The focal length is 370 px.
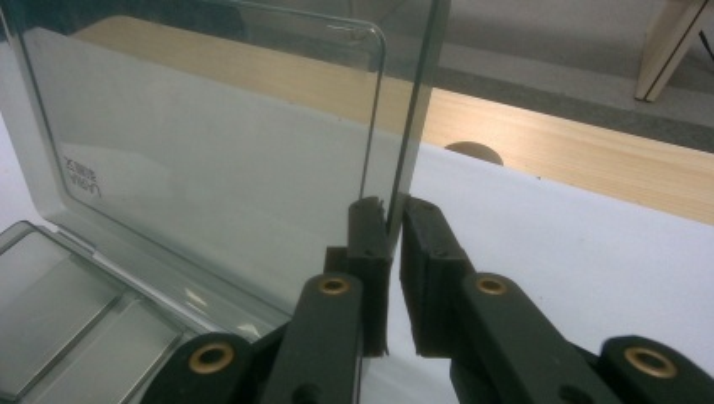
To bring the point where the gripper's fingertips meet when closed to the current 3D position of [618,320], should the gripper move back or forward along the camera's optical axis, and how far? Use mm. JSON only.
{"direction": "forward", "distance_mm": 62}

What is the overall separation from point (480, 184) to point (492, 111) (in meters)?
0.11

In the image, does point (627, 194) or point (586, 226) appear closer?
point (586, 226)

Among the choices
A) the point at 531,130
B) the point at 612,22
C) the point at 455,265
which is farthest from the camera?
the point at 612,22

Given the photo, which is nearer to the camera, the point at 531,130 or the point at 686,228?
the point at 686,228

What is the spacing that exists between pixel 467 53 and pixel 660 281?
1.58m

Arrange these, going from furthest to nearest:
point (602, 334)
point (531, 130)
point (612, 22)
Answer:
point (612, 22)
point (531, 130)
point (602, 334)

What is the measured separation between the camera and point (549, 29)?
1645 millimetres

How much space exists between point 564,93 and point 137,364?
154.6cm

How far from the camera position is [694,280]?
18.4cm

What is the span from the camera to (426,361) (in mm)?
170

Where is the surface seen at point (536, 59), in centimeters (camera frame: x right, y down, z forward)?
(74.2, -58.7, 150.1)

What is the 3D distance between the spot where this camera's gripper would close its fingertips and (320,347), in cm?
6.0

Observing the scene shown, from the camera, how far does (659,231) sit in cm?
20.3

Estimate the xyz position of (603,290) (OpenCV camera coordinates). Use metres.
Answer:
(0.125, 0.045, 0.184)

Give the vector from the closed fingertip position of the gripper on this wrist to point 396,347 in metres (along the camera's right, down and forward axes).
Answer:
(0.010, 0.063, 0.063)

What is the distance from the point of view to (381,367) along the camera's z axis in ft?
0.56

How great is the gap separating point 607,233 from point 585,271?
0.03m

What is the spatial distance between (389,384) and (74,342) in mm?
156

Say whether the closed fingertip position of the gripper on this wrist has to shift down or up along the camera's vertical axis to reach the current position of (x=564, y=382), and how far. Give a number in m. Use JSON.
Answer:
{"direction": "down", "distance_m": 0.018}

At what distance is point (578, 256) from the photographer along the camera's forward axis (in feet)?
0.65

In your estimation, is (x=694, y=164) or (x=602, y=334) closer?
(x=602, y=334)

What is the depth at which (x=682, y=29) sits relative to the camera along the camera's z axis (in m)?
1.09

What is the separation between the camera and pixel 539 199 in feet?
0.73

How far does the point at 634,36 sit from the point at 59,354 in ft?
6.79

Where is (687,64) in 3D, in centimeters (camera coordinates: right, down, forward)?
(126.0, -52.2, 138.5)

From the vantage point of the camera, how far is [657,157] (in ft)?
0.87
